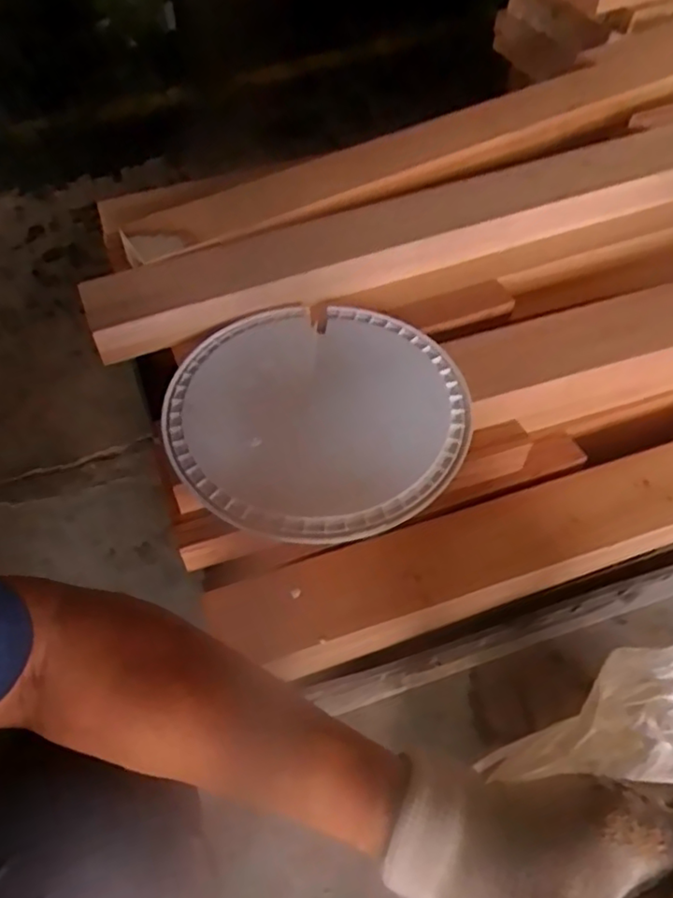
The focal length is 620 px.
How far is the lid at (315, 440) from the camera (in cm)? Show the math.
Edges: (160, 425), (471, 425)
Real size ≈ 30.7 cm
Apparent size = 471 - 160 = 311 px
Distance = focal length * real size / apparent size = 620 * 30.7 / 311 = 61.2 cm
